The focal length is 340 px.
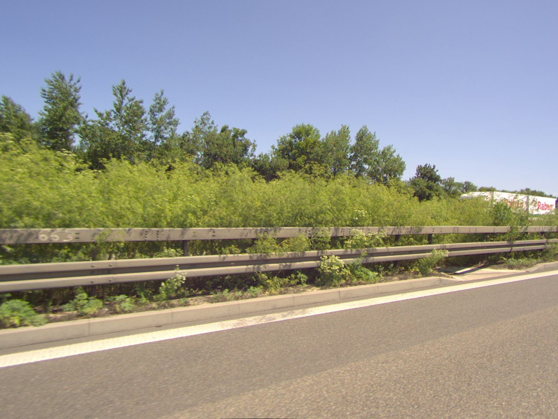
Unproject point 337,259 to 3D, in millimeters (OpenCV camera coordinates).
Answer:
(1099, 917, 6602)

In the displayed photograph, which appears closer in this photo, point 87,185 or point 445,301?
point 87,185

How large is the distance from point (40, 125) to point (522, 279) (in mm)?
31050

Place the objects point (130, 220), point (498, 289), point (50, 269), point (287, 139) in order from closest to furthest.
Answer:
point (50, 269), point (130, 220), point (498, 289), point (287, 139)

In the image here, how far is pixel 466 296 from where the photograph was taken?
21.0 feet

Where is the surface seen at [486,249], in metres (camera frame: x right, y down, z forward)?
(6.27, 1.16, 10.75)

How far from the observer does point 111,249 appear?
490 centimetres

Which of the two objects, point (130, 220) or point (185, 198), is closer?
point (130, 220)

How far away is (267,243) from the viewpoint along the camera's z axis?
18.7 ft

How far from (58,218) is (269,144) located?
3943 centimetres

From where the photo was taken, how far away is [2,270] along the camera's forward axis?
3947mm

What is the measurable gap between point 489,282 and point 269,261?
5.19m

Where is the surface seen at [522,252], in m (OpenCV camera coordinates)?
(8.46, 1.45, 12.43)

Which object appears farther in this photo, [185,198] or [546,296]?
[546,296]

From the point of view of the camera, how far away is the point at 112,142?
104 feet

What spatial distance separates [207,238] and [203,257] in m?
0.81

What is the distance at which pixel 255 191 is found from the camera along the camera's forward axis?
6.62 m

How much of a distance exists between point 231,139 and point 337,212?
1184 inches

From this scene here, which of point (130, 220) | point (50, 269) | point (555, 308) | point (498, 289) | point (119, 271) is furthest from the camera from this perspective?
point (498, 289)

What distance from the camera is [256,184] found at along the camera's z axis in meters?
6.45

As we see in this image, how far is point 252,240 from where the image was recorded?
19.9 ft

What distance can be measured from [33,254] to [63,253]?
35 centimetres

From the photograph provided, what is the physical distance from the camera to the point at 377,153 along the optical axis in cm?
4666
